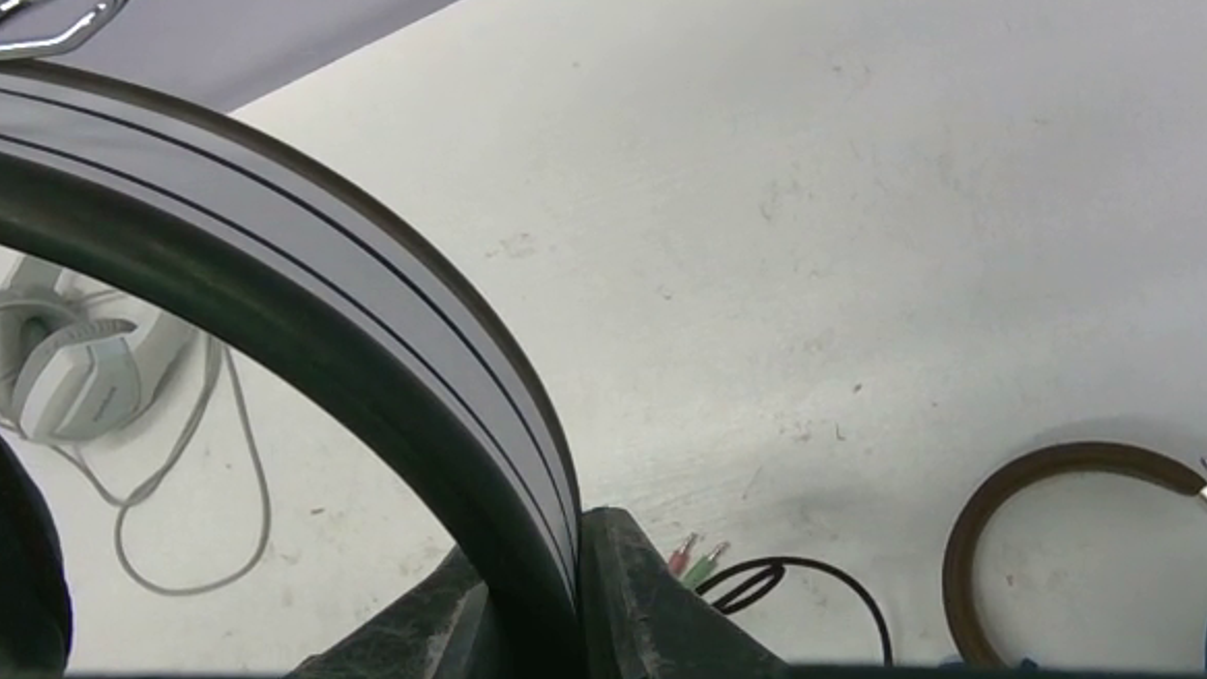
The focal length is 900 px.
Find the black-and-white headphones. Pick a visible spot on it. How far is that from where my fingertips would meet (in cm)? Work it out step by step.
Where the fingertips would meet: pixel (552, 513), depth ≈ 14.9 cm
Black-and-white headphones: pixel (63, 367), depth ≈ 67.9 cm
Ahead = object depth − fingertip depth = 67.9 − 14.9 = 53.0 cm
Right of the fingertips ≈ -38.3 cm
Down from the fingertips ≈ -4.5 cm
Total distance = √(ahead² + right² + down²) = √(53.0² + (-38.3)² + (-4.5)²) = 65.5 cm
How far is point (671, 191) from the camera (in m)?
0.59
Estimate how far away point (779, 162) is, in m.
0.56
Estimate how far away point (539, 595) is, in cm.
9.7
